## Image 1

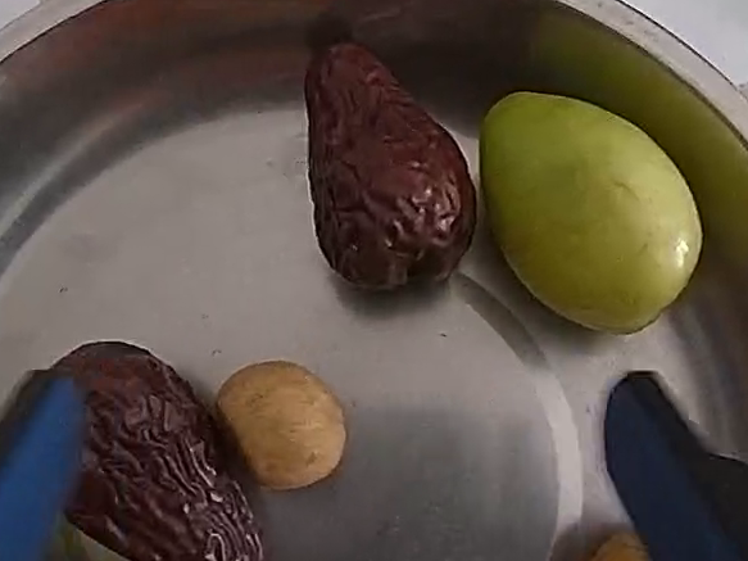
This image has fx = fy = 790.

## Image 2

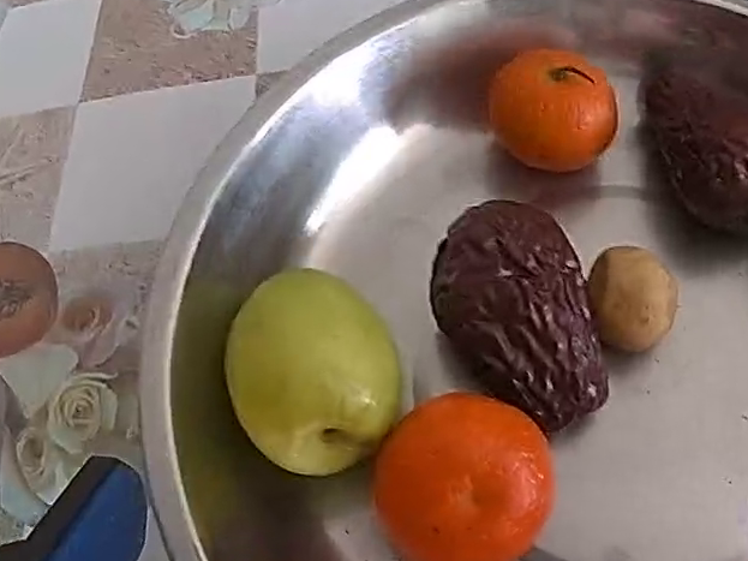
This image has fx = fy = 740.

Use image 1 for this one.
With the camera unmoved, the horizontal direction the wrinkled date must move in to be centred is right.
